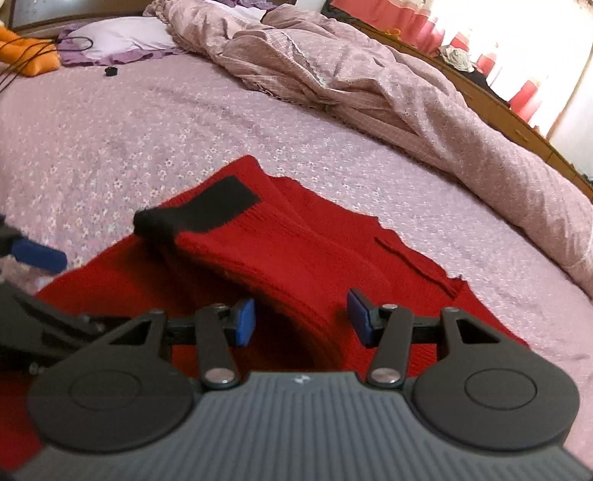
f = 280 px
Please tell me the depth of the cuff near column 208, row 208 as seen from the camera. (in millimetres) 209 millimetres
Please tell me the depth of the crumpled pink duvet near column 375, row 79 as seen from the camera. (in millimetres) 495 millimetres
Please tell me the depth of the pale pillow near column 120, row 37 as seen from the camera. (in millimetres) 521 millimetres
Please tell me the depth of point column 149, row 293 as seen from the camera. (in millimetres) 178 millimetres
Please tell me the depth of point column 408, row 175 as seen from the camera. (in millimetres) 505 millimetres
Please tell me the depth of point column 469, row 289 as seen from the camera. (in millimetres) 302 millimetres
